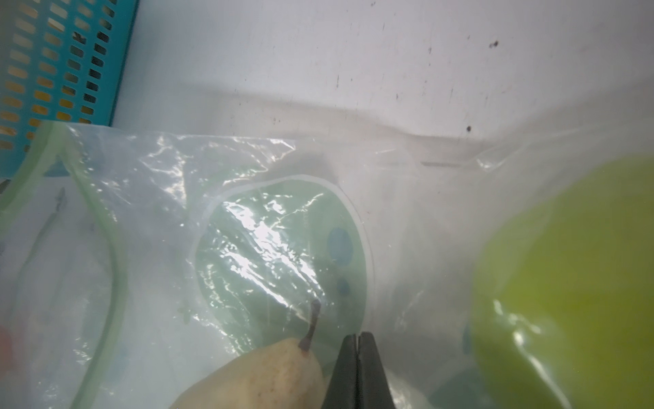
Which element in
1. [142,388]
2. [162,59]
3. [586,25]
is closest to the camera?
[586,25]

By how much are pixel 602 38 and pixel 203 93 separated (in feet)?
0.720

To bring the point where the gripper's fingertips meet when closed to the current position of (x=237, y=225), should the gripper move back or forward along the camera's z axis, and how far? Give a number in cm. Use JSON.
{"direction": "forward", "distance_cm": 3.4}

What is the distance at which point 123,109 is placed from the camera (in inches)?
8.89

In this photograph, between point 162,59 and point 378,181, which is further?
point 162,59

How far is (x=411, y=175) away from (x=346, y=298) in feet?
0.206

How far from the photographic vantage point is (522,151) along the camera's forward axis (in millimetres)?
88

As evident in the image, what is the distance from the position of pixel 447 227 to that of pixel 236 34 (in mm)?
185

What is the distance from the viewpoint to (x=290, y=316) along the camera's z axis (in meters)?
0.121

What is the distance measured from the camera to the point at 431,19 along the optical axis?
0.107 metres

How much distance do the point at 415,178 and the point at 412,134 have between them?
0.065 feet

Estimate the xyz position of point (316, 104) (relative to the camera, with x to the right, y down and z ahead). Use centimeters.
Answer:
(-1.2, -5.6, 12.8)

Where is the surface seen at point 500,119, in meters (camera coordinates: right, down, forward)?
(0.065, -0.034, 0.092)

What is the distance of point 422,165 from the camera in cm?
10.3

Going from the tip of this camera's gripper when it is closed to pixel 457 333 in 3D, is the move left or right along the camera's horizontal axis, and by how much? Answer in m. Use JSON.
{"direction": "right", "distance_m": 0.043}

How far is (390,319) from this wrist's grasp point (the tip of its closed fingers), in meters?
0.021

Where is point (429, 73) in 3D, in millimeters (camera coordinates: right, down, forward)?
(42, -59, 105)

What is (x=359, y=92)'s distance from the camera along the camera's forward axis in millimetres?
119

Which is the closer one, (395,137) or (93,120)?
(395,137)

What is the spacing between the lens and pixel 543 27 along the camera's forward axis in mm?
89

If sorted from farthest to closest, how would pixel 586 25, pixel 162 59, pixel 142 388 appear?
1. pixel 162 59
2. pixel 142 388
3. pixel 586 25

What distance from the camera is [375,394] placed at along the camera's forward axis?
0.064 m

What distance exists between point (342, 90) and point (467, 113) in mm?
62

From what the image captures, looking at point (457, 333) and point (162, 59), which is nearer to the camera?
point (457, 333)

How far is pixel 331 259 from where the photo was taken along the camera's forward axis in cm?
11.5

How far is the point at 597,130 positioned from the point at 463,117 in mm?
43

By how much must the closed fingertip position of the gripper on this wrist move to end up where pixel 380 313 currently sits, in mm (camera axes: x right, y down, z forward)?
(14, -7, 11)
